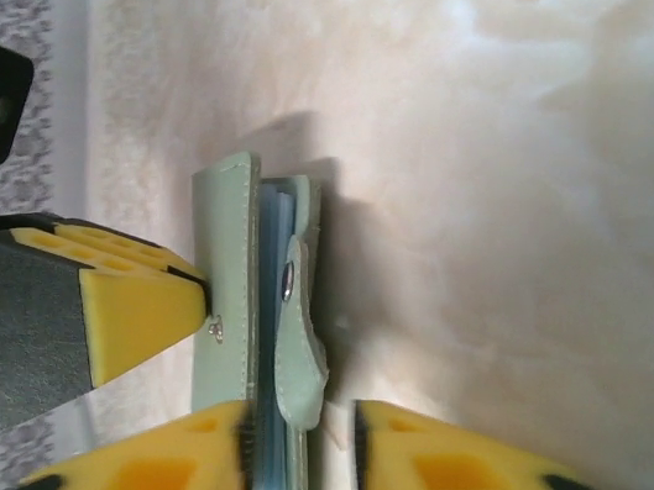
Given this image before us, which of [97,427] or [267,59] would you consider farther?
[97,427]

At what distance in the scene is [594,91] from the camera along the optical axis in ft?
0.236

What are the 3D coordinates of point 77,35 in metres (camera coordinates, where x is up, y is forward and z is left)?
(0.271, 0.603, 0.322)

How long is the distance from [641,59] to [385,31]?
0.187ft

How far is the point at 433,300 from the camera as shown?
10.0cm

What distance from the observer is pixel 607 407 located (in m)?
0.072

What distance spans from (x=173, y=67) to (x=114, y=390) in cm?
31.3

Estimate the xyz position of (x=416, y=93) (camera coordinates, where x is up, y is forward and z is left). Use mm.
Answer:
(32, 102, -18)

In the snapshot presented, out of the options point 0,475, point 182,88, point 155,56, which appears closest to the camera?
point 182,88

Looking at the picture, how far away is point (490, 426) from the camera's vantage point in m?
0.089

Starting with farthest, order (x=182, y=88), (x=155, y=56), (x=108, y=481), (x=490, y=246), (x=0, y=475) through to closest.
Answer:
(x=0, y=475), (x=155, y=56), (x=182, y=88), (x=490, y=246), (x=108, y=481)

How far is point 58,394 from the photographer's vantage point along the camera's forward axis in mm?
136

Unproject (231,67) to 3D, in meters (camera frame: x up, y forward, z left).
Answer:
(0.069, 0.185, 0.037)

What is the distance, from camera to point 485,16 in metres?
0.087

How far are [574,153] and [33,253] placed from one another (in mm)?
135

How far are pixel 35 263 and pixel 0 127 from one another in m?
0.066

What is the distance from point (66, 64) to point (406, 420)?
0.681 metres

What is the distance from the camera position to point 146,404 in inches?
12.67

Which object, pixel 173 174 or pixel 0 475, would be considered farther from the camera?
pixel 0 475

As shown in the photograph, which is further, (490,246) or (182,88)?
(182,88)

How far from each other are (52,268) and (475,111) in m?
0.116

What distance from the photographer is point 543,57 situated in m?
0.078

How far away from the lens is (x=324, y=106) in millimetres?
132
